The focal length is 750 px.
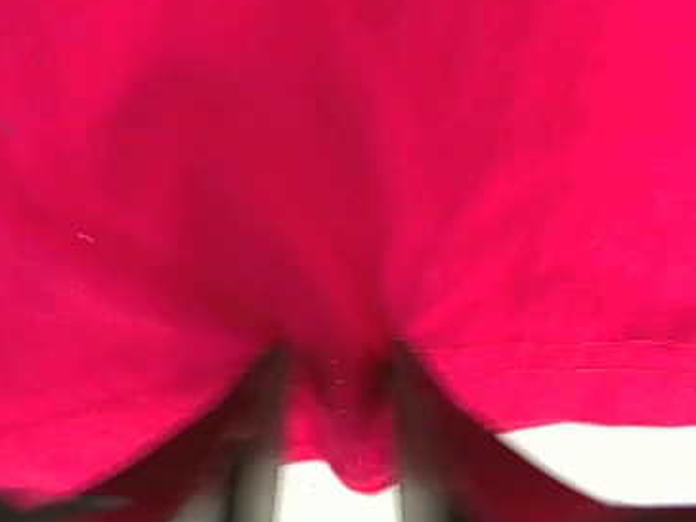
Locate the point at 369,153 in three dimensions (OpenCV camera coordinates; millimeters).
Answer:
(4, -18, 129)

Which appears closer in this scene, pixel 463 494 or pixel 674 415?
pixel 463 494

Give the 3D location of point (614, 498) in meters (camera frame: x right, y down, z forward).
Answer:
(0.067, 0.060, 0.188)

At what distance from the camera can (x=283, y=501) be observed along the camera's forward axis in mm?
171

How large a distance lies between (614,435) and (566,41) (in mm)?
97

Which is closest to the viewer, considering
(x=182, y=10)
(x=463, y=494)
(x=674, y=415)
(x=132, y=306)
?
(x=463, y=494)

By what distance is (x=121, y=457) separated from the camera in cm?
15.3

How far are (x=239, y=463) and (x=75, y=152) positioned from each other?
65 mm

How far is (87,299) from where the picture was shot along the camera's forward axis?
5.29 inches

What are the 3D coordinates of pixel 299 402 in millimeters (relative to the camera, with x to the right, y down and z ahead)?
(-10, 29, 153)

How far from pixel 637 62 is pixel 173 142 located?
8.0 cm

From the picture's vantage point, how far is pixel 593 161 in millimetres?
136

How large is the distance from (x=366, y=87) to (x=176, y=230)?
1.62 inches

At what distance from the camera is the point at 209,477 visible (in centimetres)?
8.2

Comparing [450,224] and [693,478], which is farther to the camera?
[693,478]

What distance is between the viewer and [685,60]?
130mm

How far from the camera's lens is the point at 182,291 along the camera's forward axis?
137mm

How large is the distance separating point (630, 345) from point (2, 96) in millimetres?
128

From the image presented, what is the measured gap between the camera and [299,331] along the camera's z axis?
0.144 m

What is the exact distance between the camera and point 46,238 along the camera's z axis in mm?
128

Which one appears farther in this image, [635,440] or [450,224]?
[635,440]

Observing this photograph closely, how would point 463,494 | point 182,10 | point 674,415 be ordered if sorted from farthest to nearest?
point 674,415 > point 182,10 > point 463,494

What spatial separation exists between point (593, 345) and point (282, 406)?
0.238ft
